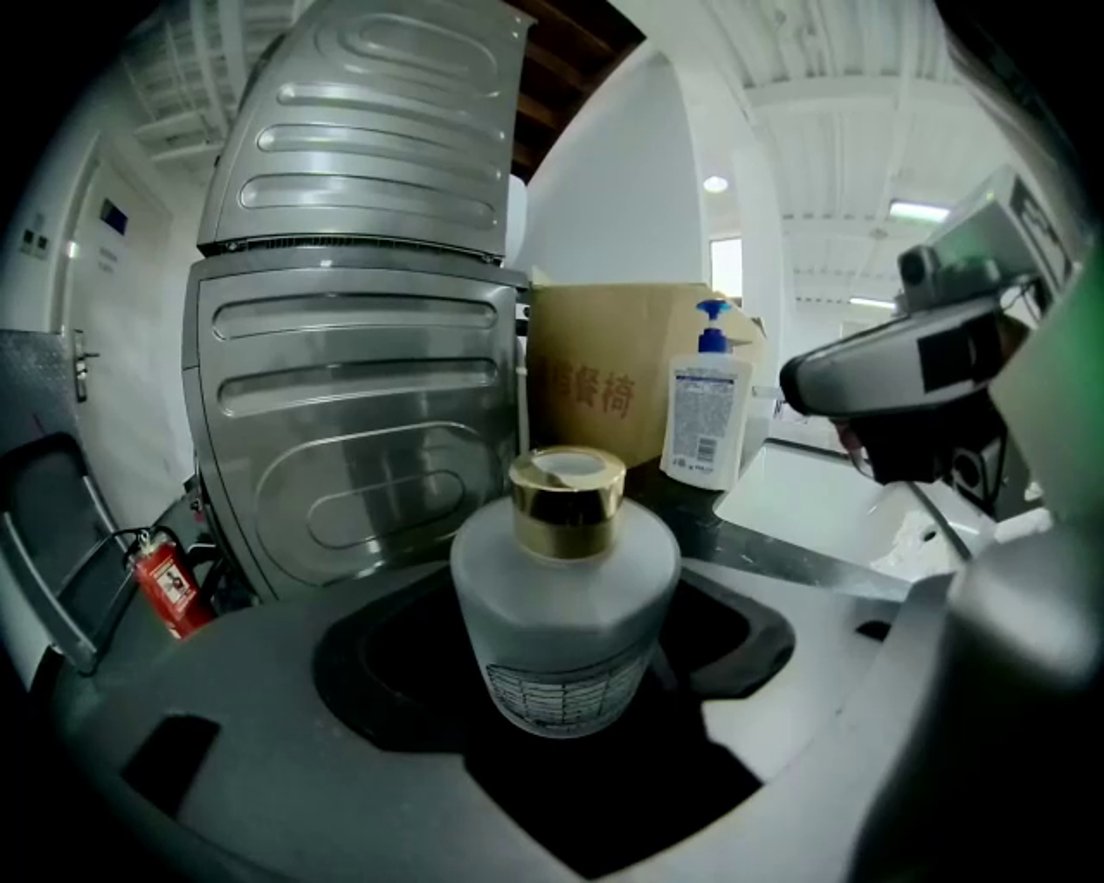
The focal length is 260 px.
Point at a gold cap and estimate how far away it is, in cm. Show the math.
Pixel: (570, 488)
Edge pixels: (514, 501), (620, 501)
Apparent size = 620 − 514 = 106 px
Physical size ≈ 3.3 cm
Depth = focal length × physical size ÷ apparent size = 260 × 3.3 ÷ 106 = 8.1 cm
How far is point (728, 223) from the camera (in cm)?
393.6
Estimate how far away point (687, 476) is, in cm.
26.7
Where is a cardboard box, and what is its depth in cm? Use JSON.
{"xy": [599, 350], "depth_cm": 54.0}
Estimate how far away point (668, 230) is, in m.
0.839
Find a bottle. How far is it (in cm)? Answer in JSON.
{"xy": [711, 385], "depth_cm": 23.1}
